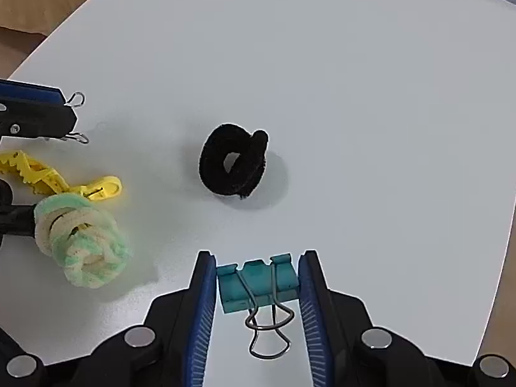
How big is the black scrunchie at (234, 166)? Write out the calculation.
Real span ≈ 3.3 cm
Edge pixels: (225, 196), (239, 126)
Apparent span = √((239 − 225)² + (196 − 126)²) = 71 px
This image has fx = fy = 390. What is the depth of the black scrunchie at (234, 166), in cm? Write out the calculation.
Depth = focal length × real span / apparent span = 390 × 3.3 / 71 = 18.1 cm
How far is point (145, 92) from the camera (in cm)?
23.2
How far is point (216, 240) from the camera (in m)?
0.182
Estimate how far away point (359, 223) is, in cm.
18.2
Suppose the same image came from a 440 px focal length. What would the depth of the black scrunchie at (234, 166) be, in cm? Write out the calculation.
Depth = focal length × real span / apparent span = 440 × 3.3 / 71 = 20.5 cm
